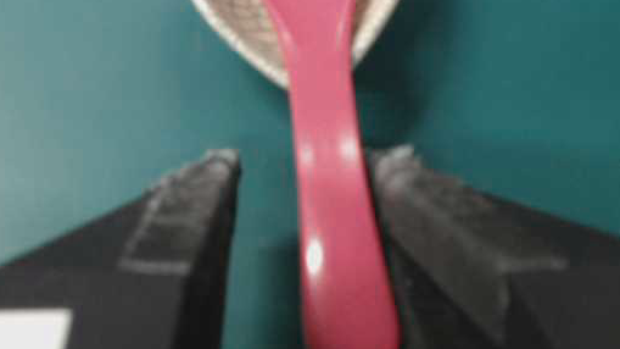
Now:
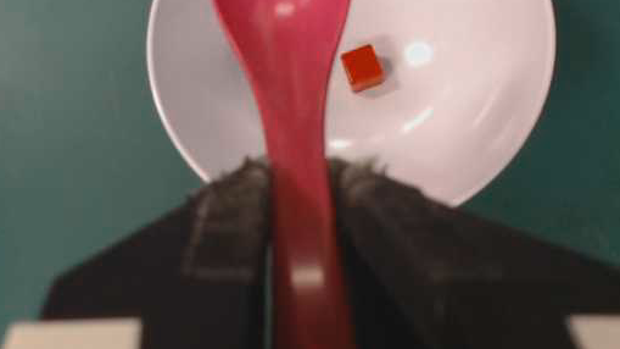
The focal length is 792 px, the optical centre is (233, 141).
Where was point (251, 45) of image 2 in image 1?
moved
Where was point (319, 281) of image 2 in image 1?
moved
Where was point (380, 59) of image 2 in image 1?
out of view
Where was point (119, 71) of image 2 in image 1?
out of view
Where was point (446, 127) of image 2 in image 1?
out of view
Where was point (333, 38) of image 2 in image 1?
moved
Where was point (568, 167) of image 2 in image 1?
out of view
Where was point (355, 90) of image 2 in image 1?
out of view
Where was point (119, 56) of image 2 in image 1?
out of view
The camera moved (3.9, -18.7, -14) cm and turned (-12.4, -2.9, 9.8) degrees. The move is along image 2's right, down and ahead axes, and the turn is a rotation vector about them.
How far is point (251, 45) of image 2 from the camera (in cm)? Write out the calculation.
Match in image 1: it moved, so can't triangulate
Depth by eye ~ 16.0 cm
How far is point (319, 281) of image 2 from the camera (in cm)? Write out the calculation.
Match in image 1: it moved, so can't triangulate
Depth by eye ~ 13.4 cm
